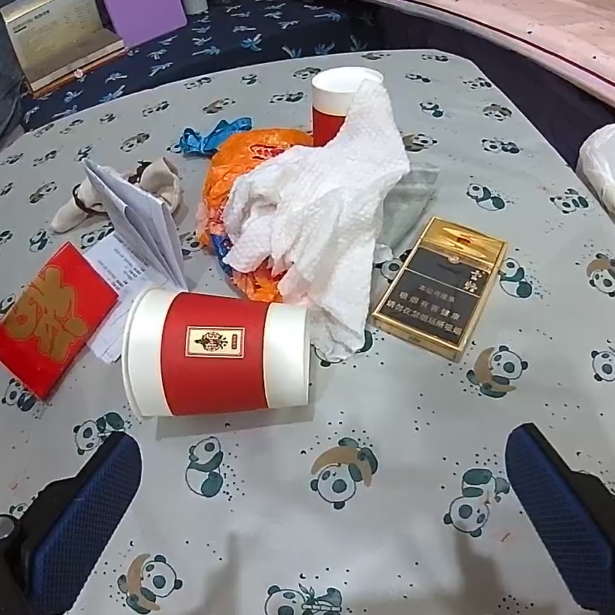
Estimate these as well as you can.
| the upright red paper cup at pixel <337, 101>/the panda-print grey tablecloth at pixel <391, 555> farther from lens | upright red paper cup |
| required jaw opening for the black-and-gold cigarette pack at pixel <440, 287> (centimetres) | 6 |
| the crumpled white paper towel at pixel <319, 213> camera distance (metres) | 0.24 |
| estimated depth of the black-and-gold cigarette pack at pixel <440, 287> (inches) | 10 |
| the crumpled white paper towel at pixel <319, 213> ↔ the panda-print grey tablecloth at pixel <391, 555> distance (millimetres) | 180 |
